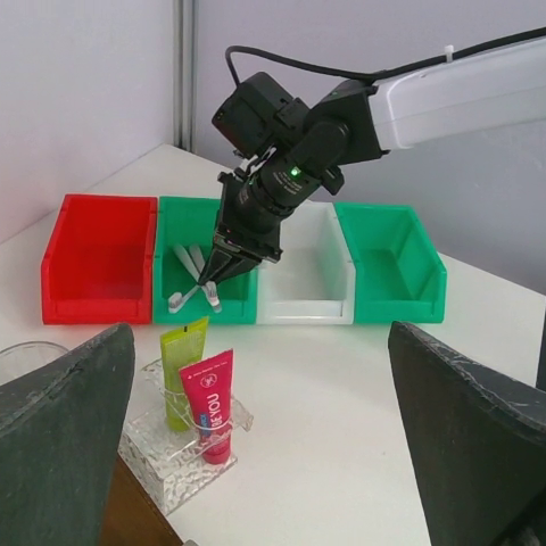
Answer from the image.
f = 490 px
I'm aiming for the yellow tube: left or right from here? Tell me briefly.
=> Left.
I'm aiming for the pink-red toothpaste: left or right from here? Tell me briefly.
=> Left.
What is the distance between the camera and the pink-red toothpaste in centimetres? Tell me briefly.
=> Somewhere near 39.2 cm.
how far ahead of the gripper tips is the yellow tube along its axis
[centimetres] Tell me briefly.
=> About 13.7 cm, forward only.
